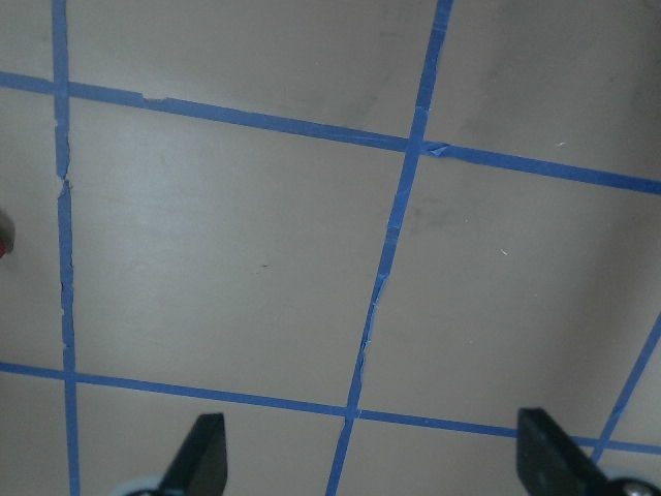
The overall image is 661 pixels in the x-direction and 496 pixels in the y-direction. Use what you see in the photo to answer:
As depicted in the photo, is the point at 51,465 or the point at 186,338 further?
the point at 51,465

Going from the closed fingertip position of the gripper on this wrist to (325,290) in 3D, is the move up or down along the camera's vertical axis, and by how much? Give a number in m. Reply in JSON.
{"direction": "up", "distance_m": 0.025}

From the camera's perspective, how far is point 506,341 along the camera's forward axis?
39.8 centimetres

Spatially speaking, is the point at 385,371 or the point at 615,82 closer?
the point at 615,82

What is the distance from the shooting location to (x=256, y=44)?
311 mm

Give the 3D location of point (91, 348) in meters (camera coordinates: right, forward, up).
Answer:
(-0.199, 0.395, -0.082)

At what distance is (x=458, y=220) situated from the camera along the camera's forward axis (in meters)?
0.358

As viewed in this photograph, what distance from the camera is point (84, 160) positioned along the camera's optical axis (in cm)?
33.7

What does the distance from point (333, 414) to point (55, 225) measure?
27.2 cm

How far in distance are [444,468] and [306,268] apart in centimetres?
24.2

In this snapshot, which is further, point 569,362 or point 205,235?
point 569,362

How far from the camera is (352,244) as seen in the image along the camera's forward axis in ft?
1.194

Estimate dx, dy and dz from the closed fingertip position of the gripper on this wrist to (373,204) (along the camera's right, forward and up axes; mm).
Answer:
(18, 192, 91)

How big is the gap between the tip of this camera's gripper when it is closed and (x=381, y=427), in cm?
28.9

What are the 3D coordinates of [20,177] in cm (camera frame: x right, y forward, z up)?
(-22.2, 34.1, 5.2)

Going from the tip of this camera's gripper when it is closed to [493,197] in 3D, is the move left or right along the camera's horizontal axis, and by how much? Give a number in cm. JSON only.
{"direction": "right", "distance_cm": 10.6}

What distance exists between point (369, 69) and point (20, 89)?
0.234m

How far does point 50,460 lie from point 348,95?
419 mm

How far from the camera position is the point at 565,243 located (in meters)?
0.365

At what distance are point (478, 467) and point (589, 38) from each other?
37.0 cm

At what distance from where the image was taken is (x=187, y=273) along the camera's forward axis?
0.371m

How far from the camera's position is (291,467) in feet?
1.463

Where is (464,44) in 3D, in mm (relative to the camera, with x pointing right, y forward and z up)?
(86, 313, 134)

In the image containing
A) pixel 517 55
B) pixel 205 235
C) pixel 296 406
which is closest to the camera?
pixel 517 55

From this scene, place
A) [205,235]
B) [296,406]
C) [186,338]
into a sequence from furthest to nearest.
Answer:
[296,406] → [186,338] → [205,235]

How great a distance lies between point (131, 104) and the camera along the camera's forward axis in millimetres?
324

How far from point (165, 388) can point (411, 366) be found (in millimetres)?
211
